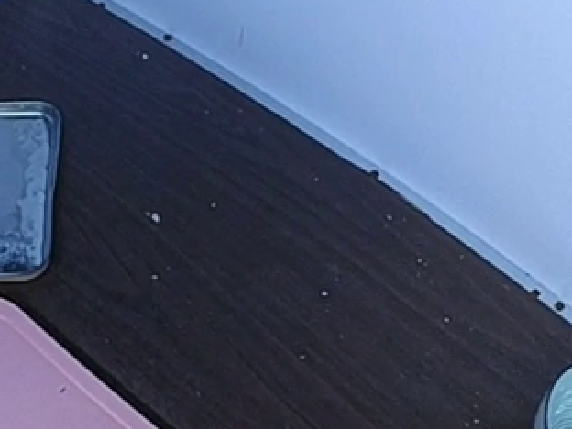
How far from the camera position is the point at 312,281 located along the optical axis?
18.01 inches

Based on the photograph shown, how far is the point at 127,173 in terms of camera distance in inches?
19.20

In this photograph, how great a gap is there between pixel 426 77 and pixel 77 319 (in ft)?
1.092

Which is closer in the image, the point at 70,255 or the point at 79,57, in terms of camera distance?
the point at 70,255

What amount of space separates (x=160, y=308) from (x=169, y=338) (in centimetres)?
2.3

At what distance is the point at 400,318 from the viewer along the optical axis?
1.487 ft

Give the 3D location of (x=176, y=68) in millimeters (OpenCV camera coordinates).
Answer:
(-105, -144, 595)

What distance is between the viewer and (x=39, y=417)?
33.5 centimetres

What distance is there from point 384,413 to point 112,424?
176 millimetres

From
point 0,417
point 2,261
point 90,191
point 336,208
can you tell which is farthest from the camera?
point 336,208

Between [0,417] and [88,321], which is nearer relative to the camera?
[0,417]

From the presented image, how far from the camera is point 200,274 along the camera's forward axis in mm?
437

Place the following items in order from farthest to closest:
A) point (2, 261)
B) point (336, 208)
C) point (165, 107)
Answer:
point (165, 107) > point (336, 208) > point (2, 261)

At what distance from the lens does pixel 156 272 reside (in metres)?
0.430

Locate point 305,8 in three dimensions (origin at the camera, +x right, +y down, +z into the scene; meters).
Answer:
(0.020, -0.184, 0.539)

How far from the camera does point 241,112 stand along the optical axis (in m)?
0.570

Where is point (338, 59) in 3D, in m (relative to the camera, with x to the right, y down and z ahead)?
(0.048, -0.138, 0.546)

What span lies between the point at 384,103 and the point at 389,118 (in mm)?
14

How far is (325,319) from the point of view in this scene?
0.437m

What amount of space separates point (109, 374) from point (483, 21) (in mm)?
369

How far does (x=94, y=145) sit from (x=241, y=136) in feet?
0.424

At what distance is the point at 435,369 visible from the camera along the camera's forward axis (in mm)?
429

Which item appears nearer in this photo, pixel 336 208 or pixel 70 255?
pixel 70 255
